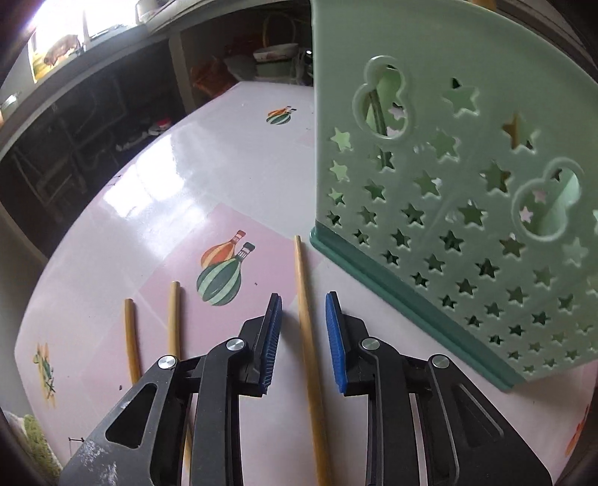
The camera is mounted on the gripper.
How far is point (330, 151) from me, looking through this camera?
The depth is 0.091 m.
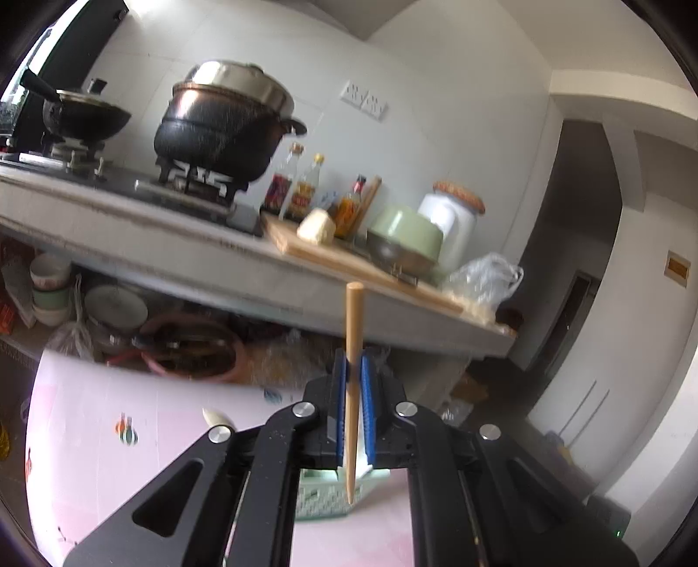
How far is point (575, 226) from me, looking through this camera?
The depth is 3.315 m.
